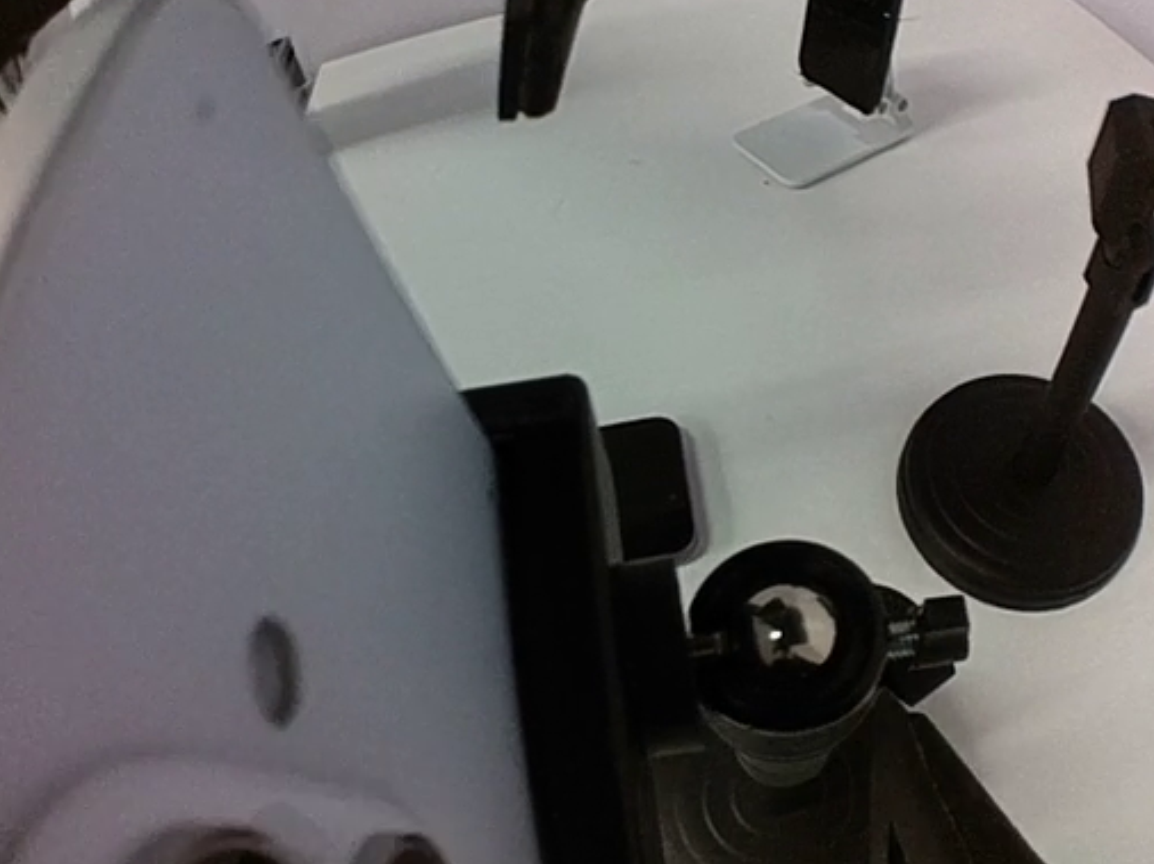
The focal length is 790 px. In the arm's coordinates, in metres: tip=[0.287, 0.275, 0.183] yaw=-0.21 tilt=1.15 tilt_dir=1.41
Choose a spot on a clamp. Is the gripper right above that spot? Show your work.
Clamp: pixel (566, 628)
Where the gripper would land: (647, 776)
Gap right in the image ≈ -0.007 m
Gap up in the image ≈ 0.014 m
Image right, in the arm's axes = (cos(yaw), sin(yaw)) = (cos(-0.21), sin(-0.21)) = (0.978, -0.208)
Image up, in the arm's axes = (-sin(yaw), cos(yaw)) = (0.208, 0.978)
Move = gap right × image right + gap up × image up = -0.007 × (0.978, -0.208) + 0.014 × (0.208, 0.978) = (-0.004, 0.015) m
Target = tip + move = (0.287, 0.275) + (-0.004, 0.015) = (0.283, 0.290) m
Length of the move = √((-0.004)² + 0.015²) = 0.016 m
Lined up (within 0.02 m)? 0.016 < 0.02, so yes
